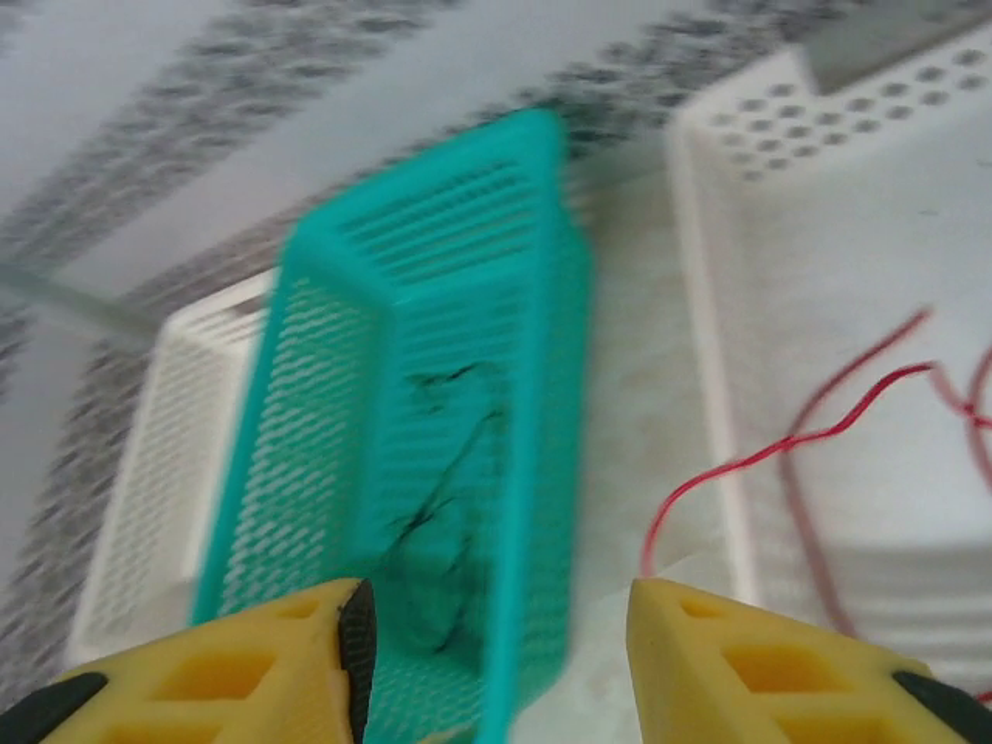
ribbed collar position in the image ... Not in view.
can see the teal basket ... Yep.
